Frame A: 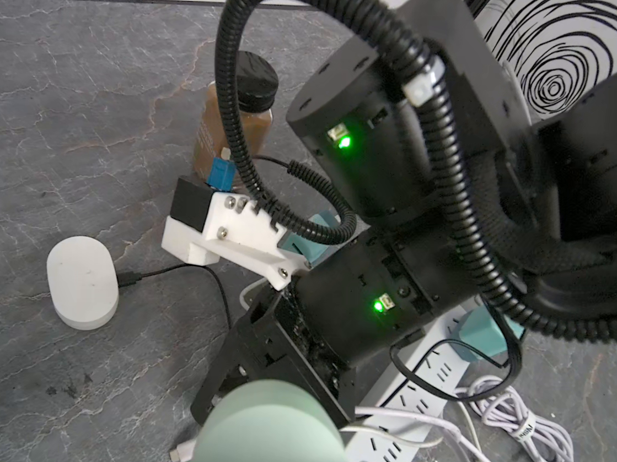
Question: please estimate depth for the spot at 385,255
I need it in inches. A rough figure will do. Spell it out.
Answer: seven inches

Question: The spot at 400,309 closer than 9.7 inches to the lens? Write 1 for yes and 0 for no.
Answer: 1

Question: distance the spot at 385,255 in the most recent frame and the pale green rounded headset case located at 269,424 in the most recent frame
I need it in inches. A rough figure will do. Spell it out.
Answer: five inches

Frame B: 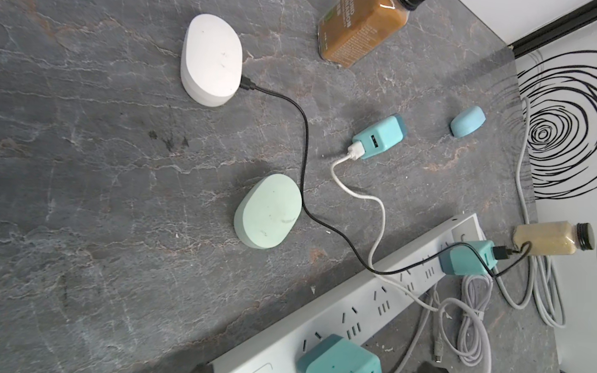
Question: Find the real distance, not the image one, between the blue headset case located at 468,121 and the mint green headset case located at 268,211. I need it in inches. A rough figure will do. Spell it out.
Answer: fourteen inches

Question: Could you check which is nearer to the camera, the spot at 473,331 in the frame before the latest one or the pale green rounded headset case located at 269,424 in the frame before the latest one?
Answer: the pale green rounded headset case located at 269,424 in the frame before the latest one

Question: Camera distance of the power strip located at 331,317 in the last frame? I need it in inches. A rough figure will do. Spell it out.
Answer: nine inches

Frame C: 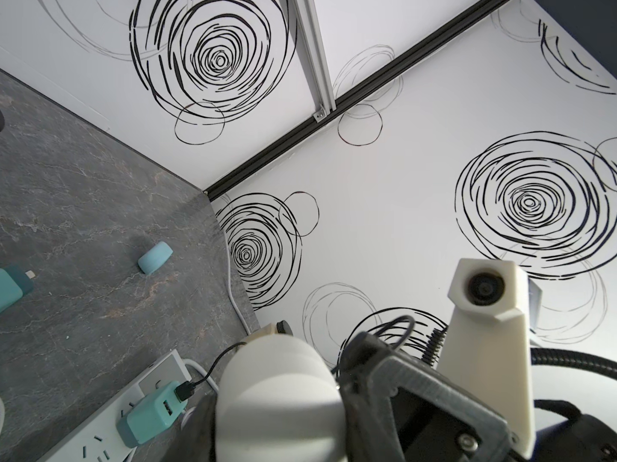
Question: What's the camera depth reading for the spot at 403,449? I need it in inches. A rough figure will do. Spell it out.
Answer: five inches

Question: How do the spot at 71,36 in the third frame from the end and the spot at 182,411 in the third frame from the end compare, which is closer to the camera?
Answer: the spot at 182,411 in the third frame from the end

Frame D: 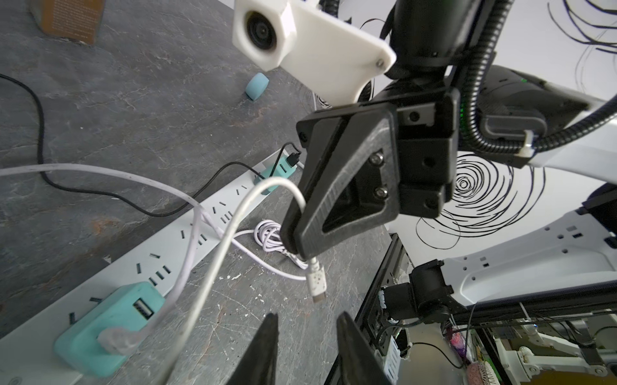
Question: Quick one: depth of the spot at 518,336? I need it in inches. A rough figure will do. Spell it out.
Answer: forty inches

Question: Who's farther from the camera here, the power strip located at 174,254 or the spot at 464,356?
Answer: the spot at 464,356

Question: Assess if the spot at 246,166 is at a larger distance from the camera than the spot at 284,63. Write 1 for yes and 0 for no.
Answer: 1

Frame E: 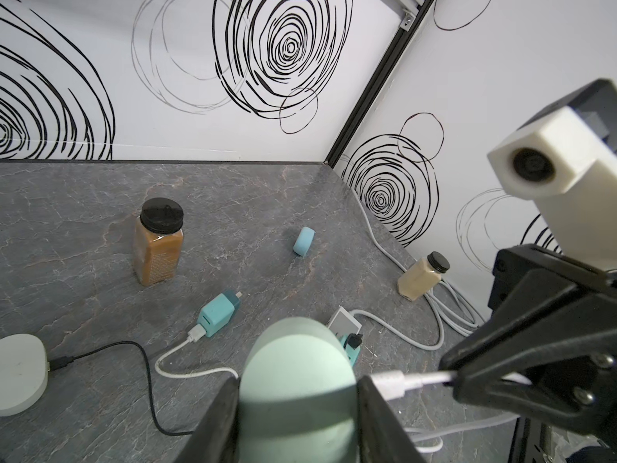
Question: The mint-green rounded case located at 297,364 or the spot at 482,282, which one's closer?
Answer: the mint-green rounded case located at 297,364

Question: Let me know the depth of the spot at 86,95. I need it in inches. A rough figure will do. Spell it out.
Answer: fifteen inches

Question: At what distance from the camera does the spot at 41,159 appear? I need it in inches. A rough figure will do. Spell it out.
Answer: fifteen inches

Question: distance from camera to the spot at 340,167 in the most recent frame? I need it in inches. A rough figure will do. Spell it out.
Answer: thirty-five inches

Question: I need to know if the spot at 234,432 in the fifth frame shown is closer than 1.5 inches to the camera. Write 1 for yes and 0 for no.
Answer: 0

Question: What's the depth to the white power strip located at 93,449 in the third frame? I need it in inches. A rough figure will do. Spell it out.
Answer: eight inches

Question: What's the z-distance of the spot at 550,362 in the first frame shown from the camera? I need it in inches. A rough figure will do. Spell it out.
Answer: seventeen inches

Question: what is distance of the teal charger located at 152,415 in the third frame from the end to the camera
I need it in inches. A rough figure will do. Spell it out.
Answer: nine inches

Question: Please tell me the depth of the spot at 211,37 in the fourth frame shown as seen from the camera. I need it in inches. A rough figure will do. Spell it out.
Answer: sixteen inches

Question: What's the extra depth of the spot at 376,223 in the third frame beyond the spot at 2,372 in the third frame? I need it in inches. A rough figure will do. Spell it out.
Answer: twenty-two inches

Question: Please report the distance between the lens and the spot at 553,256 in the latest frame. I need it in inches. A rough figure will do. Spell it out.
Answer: seven inches

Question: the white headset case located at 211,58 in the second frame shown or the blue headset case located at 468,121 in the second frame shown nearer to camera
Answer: the white headset case

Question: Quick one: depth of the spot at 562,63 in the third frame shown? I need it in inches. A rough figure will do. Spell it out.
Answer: twenty-nine inches

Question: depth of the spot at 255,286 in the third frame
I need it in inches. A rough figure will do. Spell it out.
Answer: thirty-one inches

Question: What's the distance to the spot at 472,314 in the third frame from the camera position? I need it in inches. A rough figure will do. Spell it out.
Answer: eight inches

